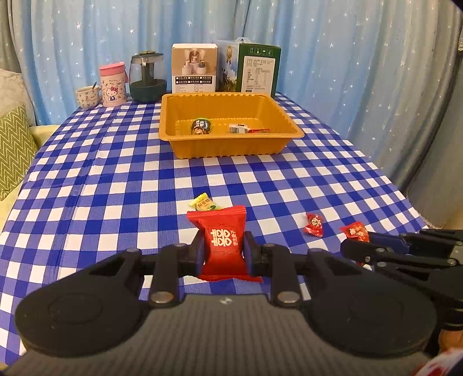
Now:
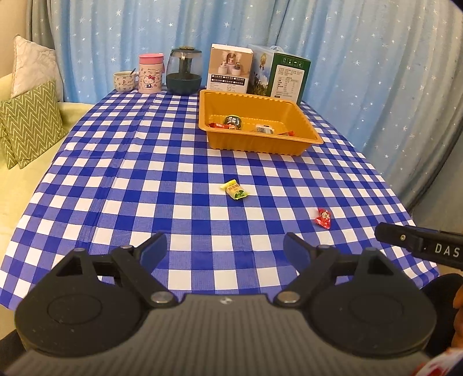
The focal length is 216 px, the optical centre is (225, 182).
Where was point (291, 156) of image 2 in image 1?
[270, 155]
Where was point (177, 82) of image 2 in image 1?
[140, 90]
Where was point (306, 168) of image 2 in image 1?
[288, 167]
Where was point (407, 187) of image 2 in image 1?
[398, 167]
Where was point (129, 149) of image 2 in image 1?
[90, 172]
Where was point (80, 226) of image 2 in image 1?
[44, 267]
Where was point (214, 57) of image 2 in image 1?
[176, 57]
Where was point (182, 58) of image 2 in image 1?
[143, 64]
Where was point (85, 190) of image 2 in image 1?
[47, 225]
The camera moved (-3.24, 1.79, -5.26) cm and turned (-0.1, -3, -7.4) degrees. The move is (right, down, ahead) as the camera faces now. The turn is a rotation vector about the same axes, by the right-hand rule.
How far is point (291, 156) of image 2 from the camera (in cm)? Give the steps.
Same point in image 1: (270, 155)
Lens distortion: small
Corrected for the turn = (270, 155) rotated by (0.1, 3, 7.4) degrees = (285, 161)
Parallax in x = 285 - 291 = -6 px, too small to triangulate
Depth ≈ 48.9 cm
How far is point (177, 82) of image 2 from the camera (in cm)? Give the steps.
Same point in image 1: (140, 90)
Lens distortion: too large to triangulate
Depth ≈ 66.2 cm
